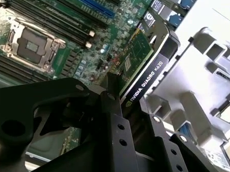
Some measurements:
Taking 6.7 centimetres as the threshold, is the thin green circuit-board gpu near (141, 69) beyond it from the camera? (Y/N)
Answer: Y
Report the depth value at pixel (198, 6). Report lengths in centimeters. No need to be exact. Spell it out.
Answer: Eighteen centimetres
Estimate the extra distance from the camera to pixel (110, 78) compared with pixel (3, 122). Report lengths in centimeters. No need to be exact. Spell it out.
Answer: Seven centimetres
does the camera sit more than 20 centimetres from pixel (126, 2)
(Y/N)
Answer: Y
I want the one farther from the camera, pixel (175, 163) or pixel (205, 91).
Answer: Pixel (205, 91)
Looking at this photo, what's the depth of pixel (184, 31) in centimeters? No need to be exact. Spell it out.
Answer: Nineteen centimetres
